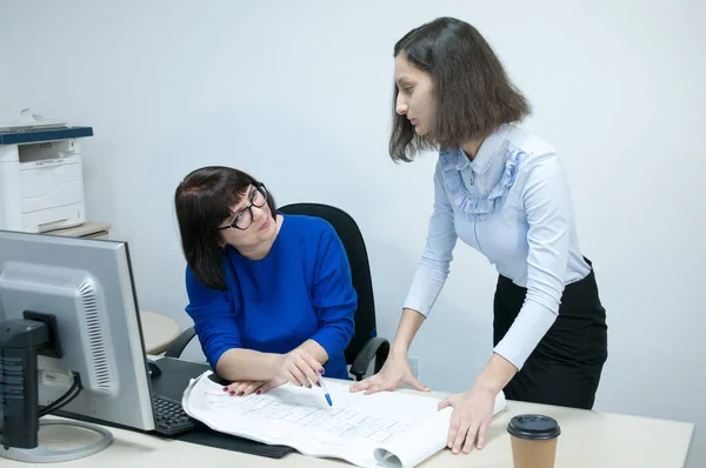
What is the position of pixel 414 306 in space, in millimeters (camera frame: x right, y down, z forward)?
(136, 159, 1807)

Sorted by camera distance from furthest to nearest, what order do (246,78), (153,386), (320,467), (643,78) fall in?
1. (246,78)
2. (643,78)
3. (153,386)
4. (320,467)

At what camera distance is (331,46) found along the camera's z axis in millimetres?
2770

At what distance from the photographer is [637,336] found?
2521mm

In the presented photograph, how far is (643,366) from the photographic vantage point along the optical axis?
2.53m

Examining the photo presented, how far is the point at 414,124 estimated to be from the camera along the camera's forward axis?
1664 mm

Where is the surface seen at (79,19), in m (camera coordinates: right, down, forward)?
(-1.06, -0.83, 3.18)

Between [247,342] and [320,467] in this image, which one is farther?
[247,342]

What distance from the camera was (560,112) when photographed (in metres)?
2.49

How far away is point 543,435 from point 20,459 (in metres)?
0.96

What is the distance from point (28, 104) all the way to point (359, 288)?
1.81 meters

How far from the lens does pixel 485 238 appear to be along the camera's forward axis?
169 cm

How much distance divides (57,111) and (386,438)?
235cm

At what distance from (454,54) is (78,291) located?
32.3 inches

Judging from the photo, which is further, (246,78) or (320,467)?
(246,78)

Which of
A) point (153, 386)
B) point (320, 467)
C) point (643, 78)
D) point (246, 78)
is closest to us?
point (320, 467)

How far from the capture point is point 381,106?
2.73m

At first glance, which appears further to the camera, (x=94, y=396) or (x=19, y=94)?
(x=19, y=94)

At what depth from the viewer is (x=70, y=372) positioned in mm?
1499

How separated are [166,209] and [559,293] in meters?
1.98

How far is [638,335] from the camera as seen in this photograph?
252 cm

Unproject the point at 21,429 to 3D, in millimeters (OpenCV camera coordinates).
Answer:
(-606, 358, 1500)

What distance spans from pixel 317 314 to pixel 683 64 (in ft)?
4.18
